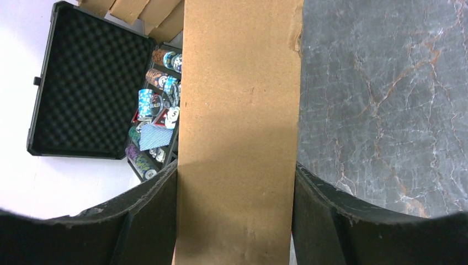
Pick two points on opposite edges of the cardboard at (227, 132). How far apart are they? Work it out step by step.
Physical size ≈ 5.9 cm
Edge pixels: (180, 130), (297, 135)
Apparent size = sqrt((297 - 180)^2 + (135 - 130)^2) = 117 px
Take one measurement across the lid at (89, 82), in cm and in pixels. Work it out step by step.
Physical size ≈ 32.6 cm
Edge pixels: (71, 156), (105, 20)
Apparent size = sqrt((105 - 71)^2 + (156 - 20)^2) = 140 px
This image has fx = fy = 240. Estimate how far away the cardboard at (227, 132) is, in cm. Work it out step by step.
Distance = focal length * physical size / apparent size = 240 * 5.9 / 117 = 12.1 cm
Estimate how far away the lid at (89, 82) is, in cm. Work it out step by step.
Distance = focal length * physical size / apparent size = 240 * 32.6 / 140 = 55.9 cm
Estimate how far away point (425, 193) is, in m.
0.254
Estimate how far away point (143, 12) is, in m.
0.546
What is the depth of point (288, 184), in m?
0.118
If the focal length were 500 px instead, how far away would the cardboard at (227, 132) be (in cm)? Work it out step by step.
Distance = focal length * physical size / apparent size = 500 * 5.9 / 117 = 25.2 cm
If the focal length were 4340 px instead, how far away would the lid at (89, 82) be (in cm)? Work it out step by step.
Distance = focal length * physical size / apparent size = 4340 * 32.6 / 140 = 1010.6 cm
